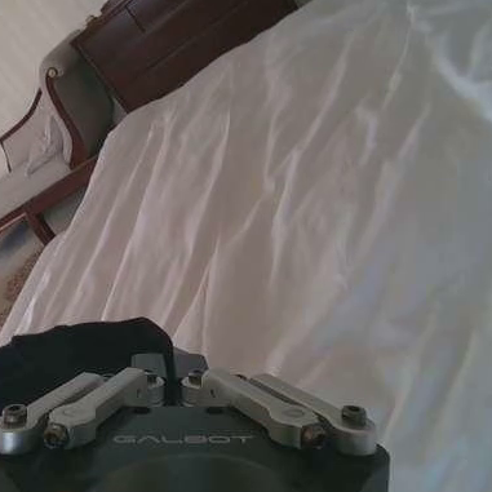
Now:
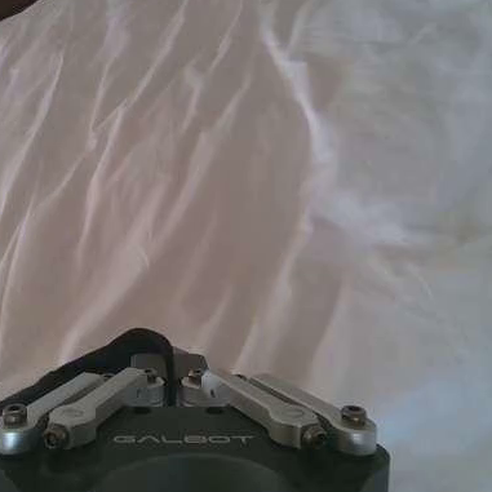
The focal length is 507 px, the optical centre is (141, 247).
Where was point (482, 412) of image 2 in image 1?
out of view
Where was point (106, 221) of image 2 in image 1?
[295, 252]
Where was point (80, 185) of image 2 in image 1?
[264, 223]
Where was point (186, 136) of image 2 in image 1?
[368, 167]
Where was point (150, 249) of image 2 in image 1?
[346, 272]
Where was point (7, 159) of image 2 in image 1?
[189, 209]
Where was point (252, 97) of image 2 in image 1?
[434, 123]
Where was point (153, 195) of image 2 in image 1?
[341, 224]
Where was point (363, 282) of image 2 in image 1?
out of view
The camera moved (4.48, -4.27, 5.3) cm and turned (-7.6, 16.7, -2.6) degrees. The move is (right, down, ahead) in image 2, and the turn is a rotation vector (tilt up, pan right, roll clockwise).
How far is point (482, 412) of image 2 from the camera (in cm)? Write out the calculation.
Same point in image 1: out of view, so can't triangulate
Depth by eye ≈ 29.9 cm
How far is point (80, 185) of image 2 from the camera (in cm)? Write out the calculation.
Same point in image 1: (264, 223)
Lens distortion: small
With the camera's turn undone = (264, 223) rotated by (7.6, -16.7, 2.6) degrees = (117, 158)
Disparity in x = 117 − 80 = 37 px
Pixels from centre = 117 − 141 = -24 px
Depth = (focal length × move right − pixels from centre × move ahead) ÷ disparity = (507 × 4.48 − (-24) × 5.3) ÷ 37 = (2271.36 − (-127.2)) ÷ 37 = 2398.56 ÷ 37 = 64.8 cm
